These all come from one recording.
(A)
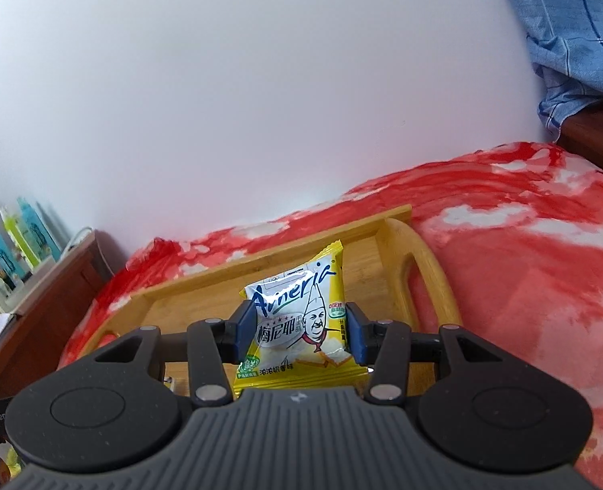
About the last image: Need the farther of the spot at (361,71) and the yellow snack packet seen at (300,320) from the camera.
The spot at (361,71)
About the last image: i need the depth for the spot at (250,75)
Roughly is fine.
41cm
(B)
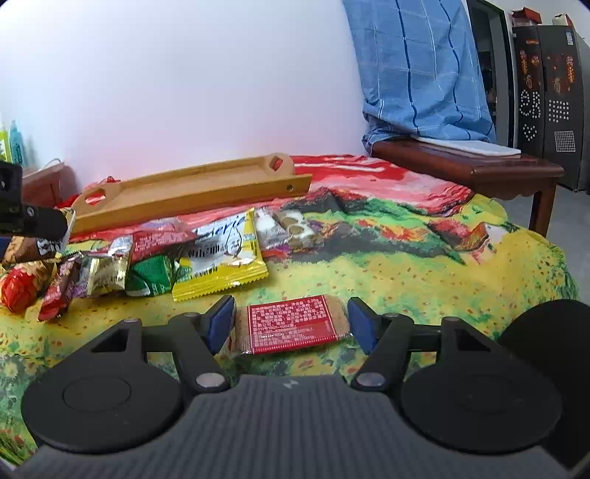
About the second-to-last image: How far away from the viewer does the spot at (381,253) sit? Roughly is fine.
26cm
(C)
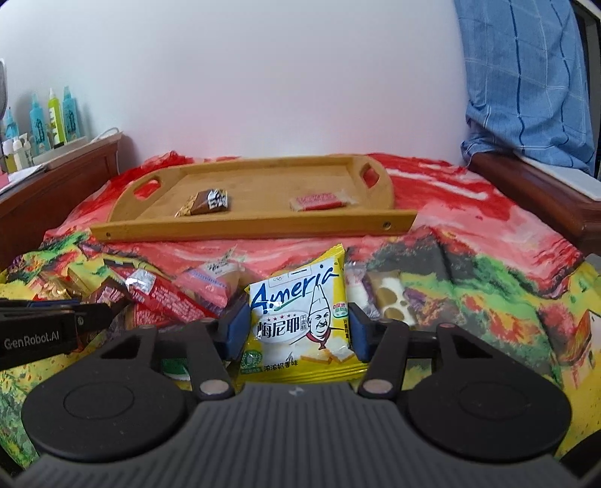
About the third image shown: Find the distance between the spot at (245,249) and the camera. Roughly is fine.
27cm
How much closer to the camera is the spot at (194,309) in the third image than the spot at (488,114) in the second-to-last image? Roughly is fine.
55cm
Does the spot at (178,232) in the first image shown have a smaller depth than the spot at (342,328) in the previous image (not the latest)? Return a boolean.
False
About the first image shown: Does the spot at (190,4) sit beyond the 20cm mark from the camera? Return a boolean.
True
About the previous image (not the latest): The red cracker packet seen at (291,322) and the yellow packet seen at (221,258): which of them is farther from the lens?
The yellow packet
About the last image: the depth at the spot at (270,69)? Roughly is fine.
59cm
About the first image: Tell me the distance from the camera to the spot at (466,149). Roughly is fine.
42cm
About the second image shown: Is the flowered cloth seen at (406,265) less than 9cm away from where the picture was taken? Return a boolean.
False
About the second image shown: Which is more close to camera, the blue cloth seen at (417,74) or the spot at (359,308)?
The spot at (359,308)
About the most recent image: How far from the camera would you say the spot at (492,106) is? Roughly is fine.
49cm
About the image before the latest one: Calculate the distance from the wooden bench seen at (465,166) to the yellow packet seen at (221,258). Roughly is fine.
45cm
